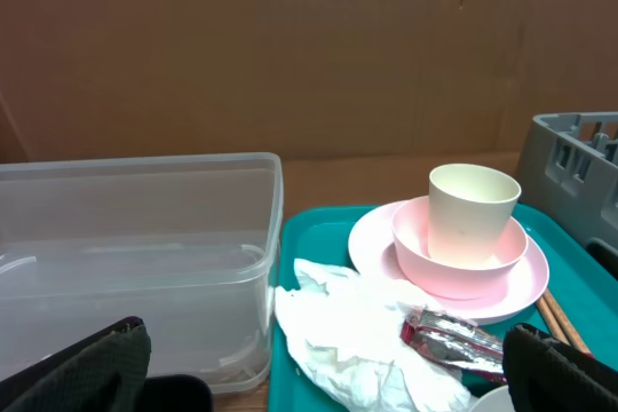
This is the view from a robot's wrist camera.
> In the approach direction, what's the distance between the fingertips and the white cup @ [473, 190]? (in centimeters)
24.4
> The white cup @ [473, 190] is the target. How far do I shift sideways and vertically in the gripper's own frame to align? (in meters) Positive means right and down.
(0.134, 0.065)
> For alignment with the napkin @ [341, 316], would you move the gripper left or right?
right
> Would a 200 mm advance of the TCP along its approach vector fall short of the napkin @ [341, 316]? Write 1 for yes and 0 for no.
0
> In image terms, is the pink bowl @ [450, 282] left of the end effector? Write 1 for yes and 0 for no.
0
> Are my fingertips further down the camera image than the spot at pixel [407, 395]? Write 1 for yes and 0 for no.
0
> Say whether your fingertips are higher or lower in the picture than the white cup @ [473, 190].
lower
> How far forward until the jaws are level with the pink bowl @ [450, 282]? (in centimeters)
17.6
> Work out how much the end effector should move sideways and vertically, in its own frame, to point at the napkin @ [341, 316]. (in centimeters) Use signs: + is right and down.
(1.1, 13.3)
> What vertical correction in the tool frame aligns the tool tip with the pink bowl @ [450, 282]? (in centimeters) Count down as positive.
11.7
